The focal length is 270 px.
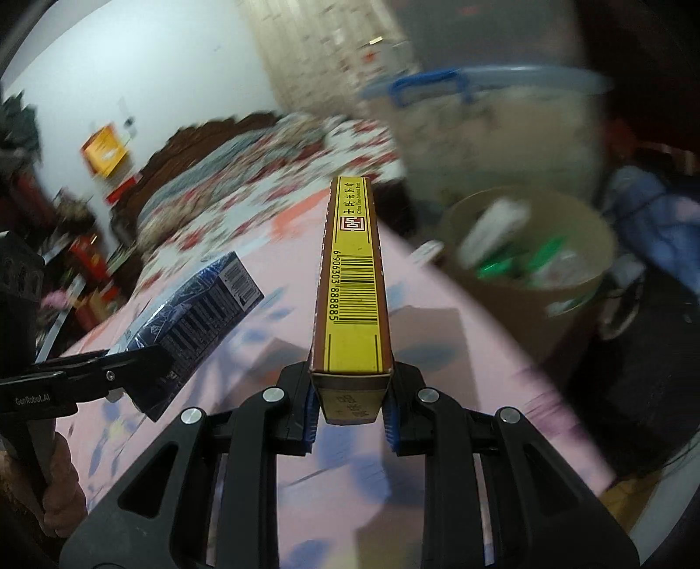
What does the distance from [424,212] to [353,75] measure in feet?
4.058

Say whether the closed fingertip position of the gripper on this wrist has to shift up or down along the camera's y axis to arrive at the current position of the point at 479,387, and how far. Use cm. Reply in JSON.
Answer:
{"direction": "down", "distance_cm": 2.7}

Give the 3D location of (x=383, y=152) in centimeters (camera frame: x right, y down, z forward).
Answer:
(12.1, -46.6, 89.5)

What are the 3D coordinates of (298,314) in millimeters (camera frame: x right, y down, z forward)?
(-49, 32, 250)

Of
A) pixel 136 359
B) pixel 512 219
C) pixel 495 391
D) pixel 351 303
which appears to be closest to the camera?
pixel 351 303

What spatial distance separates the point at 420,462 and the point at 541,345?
236 millimetres

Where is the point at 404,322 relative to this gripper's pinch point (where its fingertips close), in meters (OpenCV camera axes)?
(0.040, -0.005, 0.070)

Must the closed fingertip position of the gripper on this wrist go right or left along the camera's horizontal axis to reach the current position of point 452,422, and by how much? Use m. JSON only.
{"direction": "right", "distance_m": 0.028}

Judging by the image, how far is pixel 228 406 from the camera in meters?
0.184

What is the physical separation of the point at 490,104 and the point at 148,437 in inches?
22.09

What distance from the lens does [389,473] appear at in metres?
0.119

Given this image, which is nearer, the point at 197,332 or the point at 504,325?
the point at 197,332

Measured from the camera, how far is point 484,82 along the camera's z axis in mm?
245

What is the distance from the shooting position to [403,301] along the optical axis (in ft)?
0.708

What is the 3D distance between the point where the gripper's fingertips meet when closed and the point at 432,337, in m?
0.075

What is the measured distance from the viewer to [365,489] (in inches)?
4.51

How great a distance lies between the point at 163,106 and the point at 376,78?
2.291m

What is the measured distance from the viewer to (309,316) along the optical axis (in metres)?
0.241

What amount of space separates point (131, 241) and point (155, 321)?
2375 millimetres

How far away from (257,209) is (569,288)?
0.914 metres

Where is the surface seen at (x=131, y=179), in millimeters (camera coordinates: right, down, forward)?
(-1887, -868, 1619)

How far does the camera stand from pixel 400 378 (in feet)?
0.285

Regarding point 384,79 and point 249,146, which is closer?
point 384,79

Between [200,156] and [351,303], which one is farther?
[200,156]

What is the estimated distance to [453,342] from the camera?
0.168 metres

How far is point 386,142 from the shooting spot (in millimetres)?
997

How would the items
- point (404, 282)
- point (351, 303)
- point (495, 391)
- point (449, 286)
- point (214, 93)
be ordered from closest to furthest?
point (351, 303)
point (495, 391)
point (449, 286)
point (404, 282)
point (214, 93)
